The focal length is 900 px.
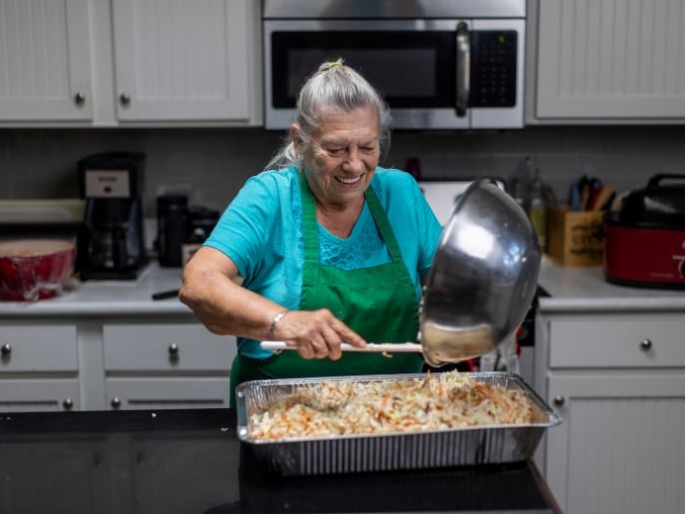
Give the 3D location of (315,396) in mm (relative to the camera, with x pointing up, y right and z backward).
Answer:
(-242, -46, -1557)

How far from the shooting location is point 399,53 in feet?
9.49

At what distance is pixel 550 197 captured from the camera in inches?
130

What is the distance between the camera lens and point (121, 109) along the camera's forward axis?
2.96 meters

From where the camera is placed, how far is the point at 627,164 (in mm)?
3363

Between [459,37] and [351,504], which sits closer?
[351,504]

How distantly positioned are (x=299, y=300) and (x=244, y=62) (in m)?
1.31

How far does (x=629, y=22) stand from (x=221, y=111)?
136 centimetres

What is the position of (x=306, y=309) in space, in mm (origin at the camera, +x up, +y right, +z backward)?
(-109, -73, -1850)

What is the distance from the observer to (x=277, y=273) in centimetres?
185

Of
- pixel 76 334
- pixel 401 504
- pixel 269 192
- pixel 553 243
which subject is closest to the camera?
pixel 401 504

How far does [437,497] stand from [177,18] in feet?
6.66

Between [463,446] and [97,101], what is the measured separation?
6.67 ft

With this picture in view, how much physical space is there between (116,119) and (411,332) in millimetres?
1519

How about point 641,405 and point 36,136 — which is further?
point 36,136

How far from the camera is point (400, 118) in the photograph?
2927 mm

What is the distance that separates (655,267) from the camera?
2798mm

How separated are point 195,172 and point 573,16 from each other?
1463 millimetres

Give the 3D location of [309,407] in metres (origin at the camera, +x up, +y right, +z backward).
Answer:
(-0.25, -0.05, -1.50)

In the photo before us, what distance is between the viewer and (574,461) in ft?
9.19

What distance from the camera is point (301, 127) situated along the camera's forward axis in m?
1.78

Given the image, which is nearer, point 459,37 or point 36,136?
point 459,37

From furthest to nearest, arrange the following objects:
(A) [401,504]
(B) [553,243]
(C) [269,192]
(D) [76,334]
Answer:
(B) [553,243] > (D) [76,334] > (C) [269,192] > (A) [401,504]
